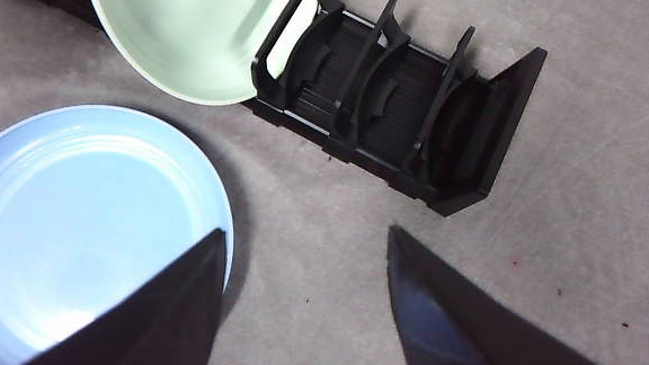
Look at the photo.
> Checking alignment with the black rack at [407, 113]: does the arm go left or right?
right
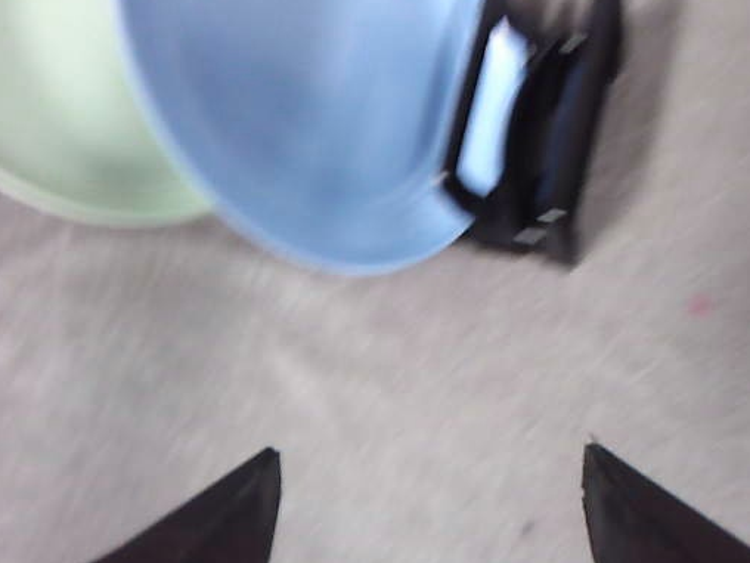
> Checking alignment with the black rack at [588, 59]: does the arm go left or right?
right
